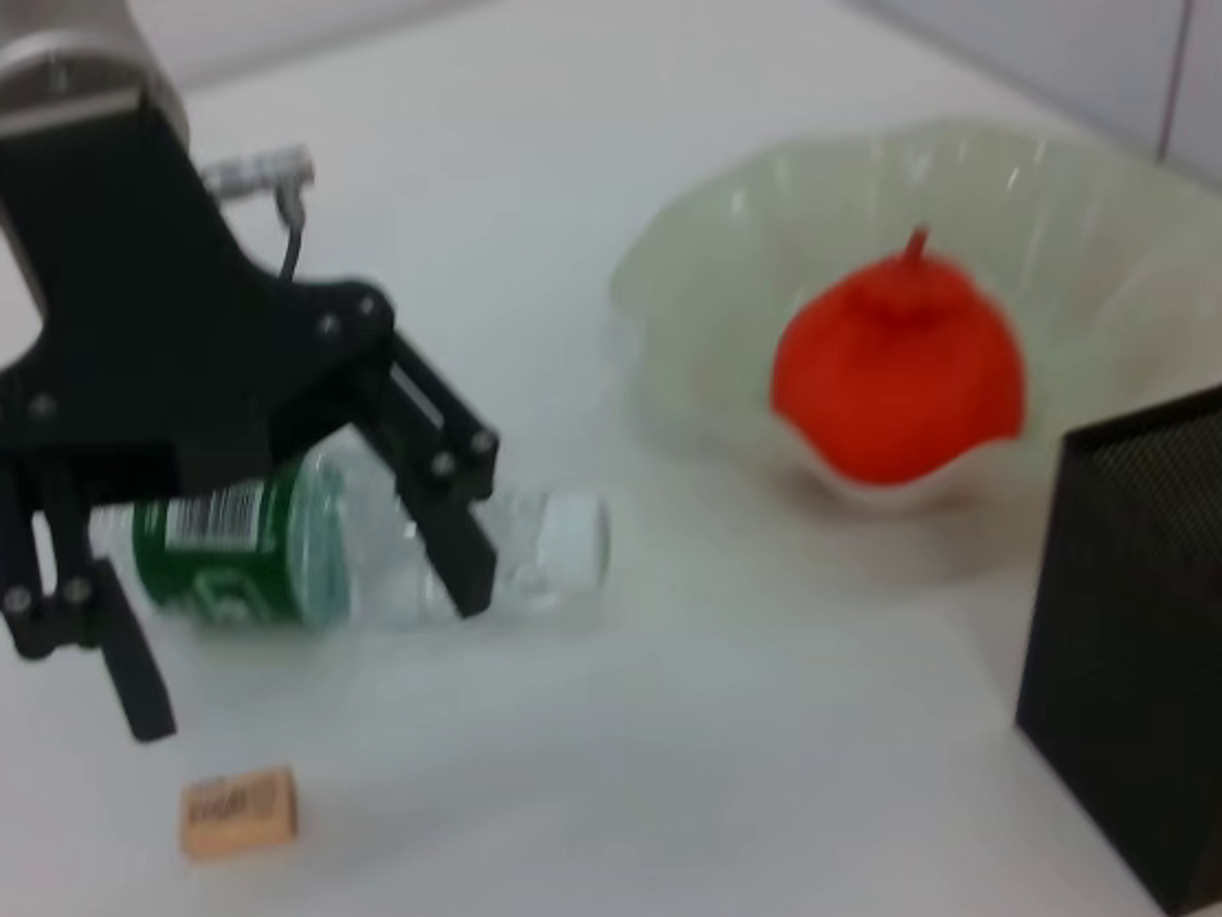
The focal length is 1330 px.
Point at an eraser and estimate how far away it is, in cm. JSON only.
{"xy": [234, 814], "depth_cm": 39.0}
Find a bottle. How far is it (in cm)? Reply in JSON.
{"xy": [310, 548], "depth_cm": 42.3}
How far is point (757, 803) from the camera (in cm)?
38.1
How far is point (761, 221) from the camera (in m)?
0.540
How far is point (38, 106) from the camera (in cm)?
30.6
